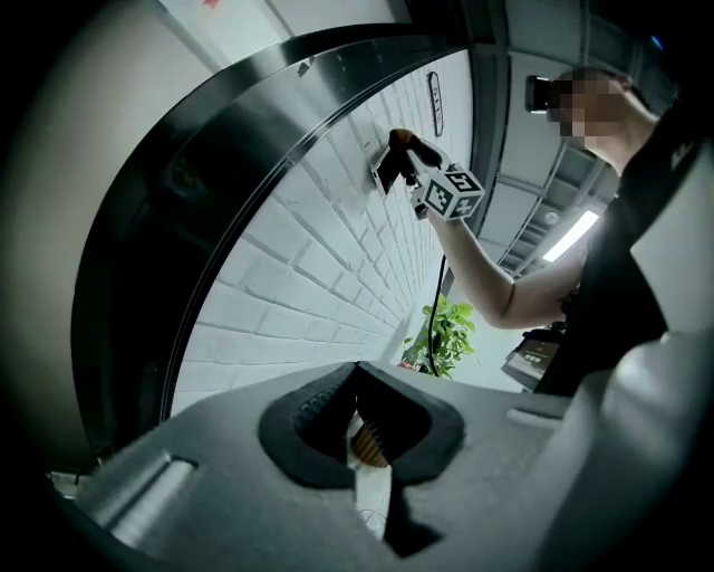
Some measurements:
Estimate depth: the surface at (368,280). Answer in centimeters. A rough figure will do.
51 centimeters
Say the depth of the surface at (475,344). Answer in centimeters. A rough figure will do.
356 centimeters
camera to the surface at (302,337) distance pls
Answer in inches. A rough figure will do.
14 inches
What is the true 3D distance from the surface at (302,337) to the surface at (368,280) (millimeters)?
254 millimeters
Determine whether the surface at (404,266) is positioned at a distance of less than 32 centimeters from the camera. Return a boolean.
false
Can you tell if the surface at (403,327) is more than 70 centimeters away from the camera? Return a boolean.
true
